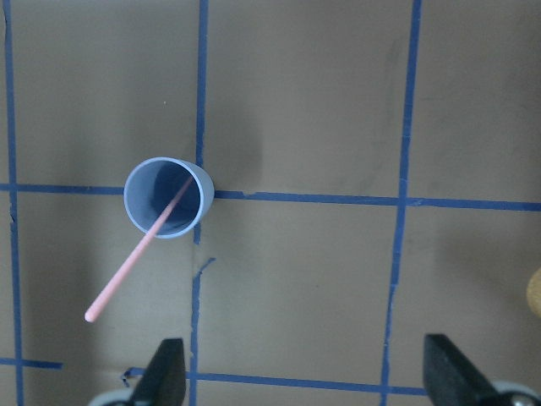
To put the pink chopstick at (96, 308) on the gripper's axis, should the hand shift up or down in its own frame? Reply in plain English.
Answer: It's down.
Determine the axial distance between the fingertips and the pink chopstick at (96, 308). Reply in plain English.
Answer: Around 136 millimetres forward.
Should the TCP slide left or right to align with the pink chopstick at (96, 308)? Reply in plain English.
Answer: Confirmed: left.
